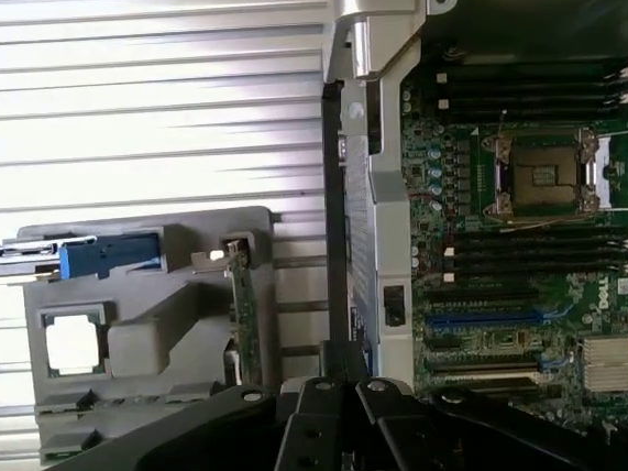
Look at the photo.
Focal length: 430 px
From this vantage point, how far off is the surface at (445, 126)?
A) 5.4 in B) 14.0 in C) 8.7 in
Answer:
B
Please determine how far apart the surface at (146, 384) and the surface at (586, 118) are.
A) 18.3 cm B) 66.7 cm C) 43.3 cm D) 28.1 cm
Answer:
C
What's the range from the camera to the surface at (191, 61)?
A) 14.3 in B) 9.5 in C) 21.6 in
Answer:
A
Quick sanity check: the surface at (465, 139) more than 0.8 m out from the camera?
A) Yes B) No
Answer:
B
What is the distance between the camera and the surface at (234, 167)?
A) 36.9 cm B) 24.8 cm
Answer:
A
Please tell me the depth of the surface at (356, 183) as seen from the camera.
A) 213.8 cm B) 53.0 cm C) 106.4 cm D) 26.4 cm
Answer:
D
